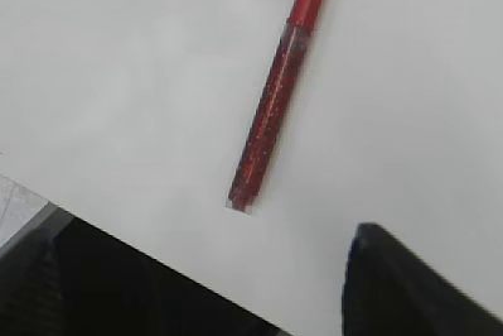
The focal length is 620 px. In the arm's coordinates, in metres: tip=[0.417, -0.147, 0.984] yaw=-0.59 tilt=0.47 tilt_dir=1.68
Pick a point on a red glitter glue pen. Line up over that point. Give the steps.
Red glitter glue pen: at (295, 39)
Spot straight below the gripper: (312, 135)
Gap right in the image ≈ -0.008 m
Gap up in the image ≈ 0.048 m
Image right, in the arm's axes = (cos(yaw), sin(yaw)) = (cos(-0.59), sin(-0.59)) = (0.831, -0.556)
Image up, in the arm's axes = (-sin(yaw), cos(yaw)) = (0.556, 0.831)
Move = gap right × image right + gap up × image up = -0.008 × (0.831, -0.556) + 0.048 × (0.556, 0.831) = (0.020, 0.044) m
Goal = tip + move = (0.417, -0.147) + (0.020, 0.044) = (0.437, -0.103) m
Length of the move = √(0.020² + 0.044²) = 0.048 m
Lined up before moving (within 0.02 m)? 0.048 ≥ 0.02, so no
